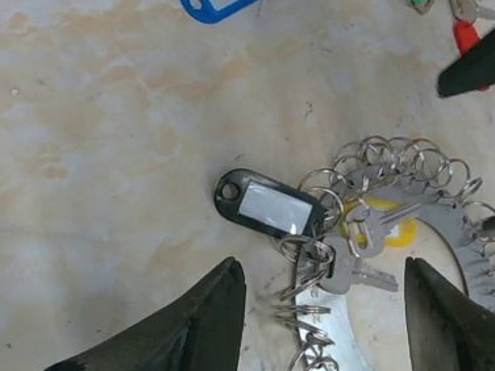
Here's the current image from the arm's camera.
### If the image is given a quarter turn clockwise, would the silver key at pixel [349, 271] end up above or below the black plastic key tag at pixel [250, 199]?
below

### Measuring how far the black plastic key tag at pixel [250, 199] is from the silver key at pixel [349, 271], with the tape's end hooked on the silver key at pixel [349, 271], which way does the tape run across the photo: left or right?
left

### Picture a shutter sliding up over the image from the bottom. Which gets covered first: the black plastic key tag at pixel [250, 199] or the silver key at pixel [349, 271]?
the silver key

